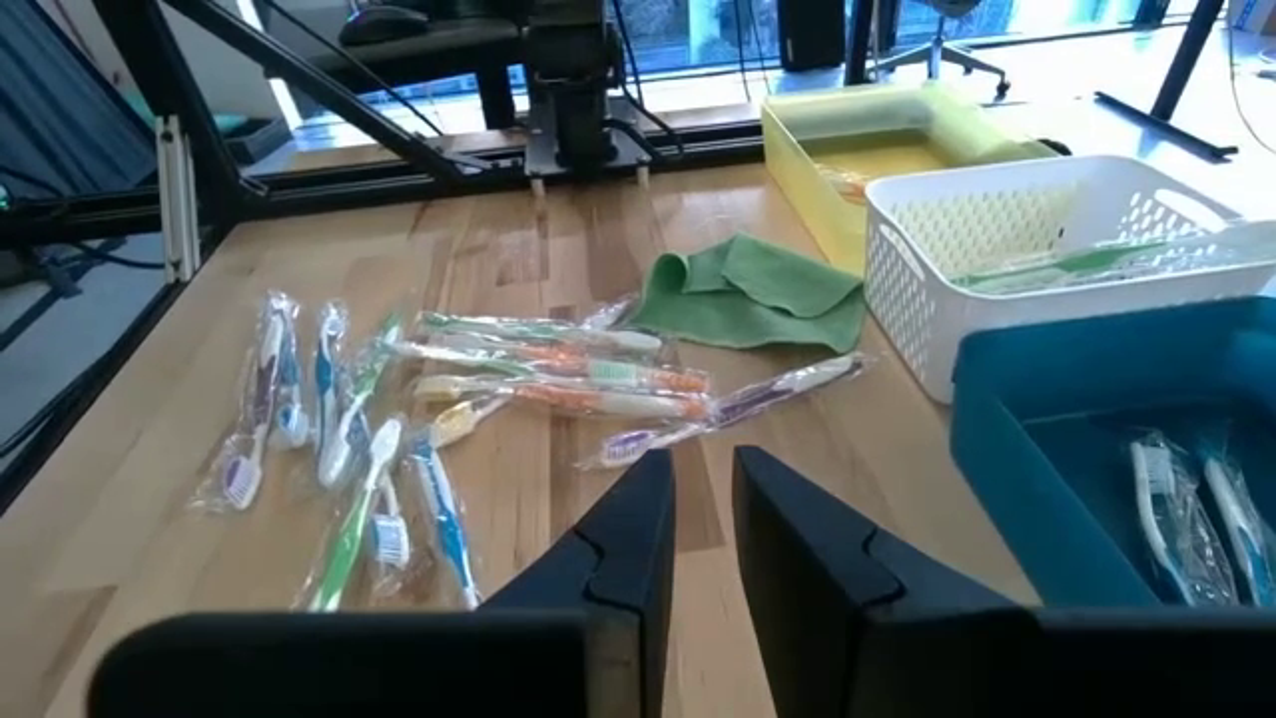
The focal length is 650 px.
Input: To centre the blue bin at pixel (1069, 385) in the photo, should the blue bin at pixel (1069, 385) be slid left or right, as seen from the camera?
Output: left
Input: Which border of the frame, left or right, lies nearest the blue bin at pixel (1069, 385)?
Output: right
